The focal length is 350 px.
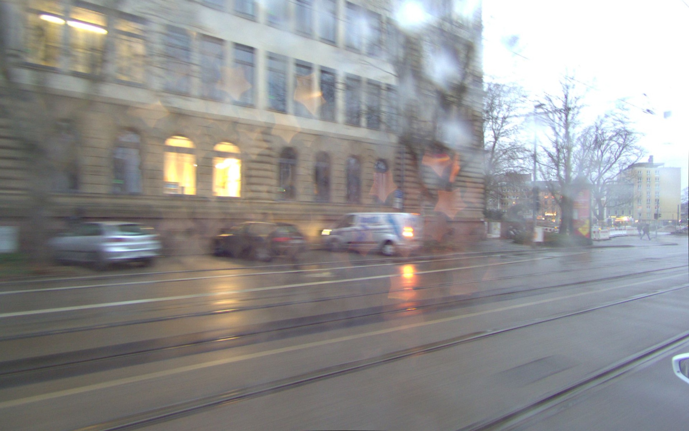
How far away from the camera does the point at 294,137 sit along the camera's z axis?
66.2 ft

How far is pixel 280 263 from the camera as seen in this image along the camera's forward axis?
499 inches

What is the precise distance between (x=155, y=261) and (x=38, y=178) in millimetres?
3796

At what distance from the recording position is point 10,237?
13449 millimetres

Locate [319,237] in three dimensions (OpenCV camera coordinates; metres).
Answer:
(-1.63, 1.09, 20.70)

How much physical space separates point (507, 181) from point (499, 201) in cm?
250

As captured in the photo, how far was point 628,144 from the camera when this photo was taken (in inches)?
952

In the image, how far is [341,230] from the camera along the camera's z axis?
17.2m

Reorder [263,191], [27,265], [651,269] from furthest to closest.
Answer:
[263,191] → [651,269] → [27,265]

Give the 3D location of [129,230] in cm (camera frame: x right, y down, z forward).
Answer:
(-673, 36, 1093)

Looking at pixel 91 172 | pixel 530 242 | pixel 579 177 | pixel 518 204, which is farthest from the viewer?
pixel 518 204

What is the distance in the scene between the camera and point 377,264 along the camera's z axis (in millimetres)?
16099

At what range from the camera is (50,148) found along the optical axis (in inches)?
378

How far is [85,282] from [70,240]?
3702 mm

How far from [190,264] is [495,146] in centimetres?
4830

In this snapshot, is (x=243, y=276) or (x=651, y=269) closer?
(x=243, y=276)

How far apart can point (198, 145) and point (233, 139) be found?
72.4 inches

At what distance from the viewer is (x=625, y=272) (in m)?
10.4

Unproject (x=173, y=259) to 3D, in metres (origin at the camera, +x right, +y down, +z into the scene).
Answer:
(-5.97, 1.38, 12.12)

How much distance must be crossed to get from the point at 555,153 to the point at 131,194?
86.0ft

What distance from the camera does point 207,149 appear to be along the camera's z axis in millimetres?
17648

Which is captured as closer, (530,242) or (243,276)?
(243,276)

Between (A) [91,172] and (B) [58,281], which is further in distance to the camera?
(A) [91,172]
